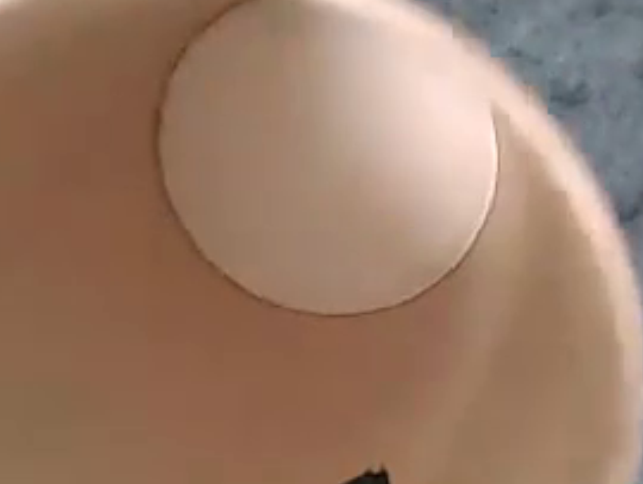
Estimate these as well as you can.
Operator: please estimate depth for the paper cup at (x=215, y=320)
No need to be exact.
Robot: approx. 17 cm
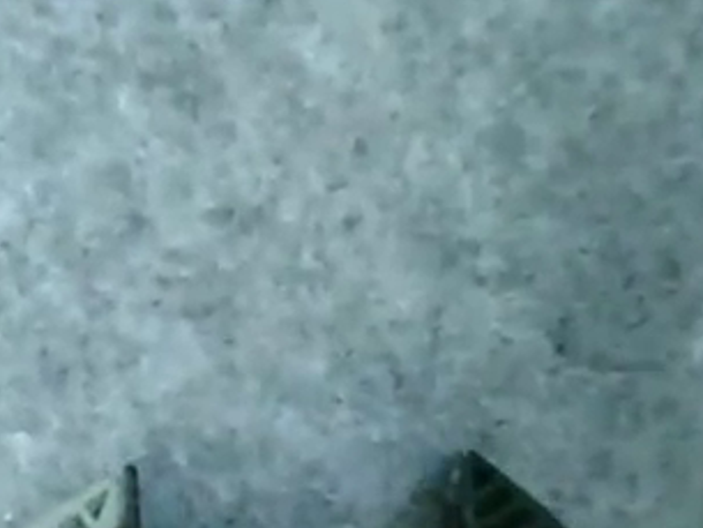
Operator: please estimate depth for pixel (x=409, y=388)
No need to be exact.
Robot: approx. 12 cm
